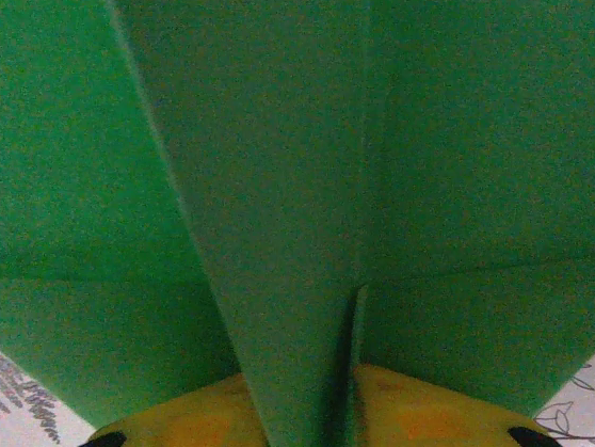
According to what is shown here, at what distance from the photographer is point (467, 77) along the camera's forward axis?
0.257 feet

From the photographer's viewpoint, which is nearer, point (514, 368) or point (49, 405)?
point (514, 368)

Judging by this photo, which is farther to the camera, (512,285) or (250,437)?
(512,285)

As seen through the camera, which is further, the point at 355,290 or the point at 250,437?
the point at 355,290

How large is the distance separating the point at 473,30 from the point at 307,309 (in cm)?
6.0

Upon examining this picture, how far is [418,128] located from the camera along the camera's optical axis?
8.2 centimetres

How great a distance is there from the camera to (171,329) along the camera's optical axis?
0.299ft

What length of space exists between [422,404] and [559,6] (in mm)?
74

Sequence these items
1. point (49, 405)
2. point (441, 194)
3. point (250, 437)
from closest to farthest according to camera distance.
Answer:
point (250, 437) → point (441, 194) → point (49, 405)

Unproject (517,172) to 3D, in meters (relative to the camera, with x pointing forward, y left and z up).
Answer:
(0.081, -0.043, 0.010)

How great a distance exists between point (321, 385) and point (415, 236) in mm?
36

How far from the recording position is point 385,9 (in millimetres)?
78

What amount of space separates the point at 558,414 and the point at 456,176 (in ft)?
0.193

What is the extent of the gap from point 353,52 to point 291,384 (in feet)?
0.206

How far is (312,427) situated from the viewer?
0.085 meters

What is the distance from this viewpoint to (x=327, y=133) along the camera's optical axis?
77mm

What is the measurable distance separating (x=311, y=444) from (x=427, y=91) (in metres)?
0.075

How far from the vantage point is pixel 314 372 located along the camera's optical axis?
81 mm

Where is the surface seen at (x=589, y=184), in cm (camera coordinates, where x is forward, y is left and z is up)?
(7.9, -5.7, 0.8)

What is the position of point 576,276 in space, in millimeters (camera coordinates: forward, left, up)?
(83, -58, -11)

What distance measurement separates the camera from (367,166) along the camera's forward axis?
8.6 cm

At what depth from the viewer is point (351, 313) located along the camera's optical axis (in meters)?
0.089

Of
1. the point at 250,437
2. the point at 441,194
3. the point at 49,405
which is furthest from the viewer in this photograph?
the point at 49,405
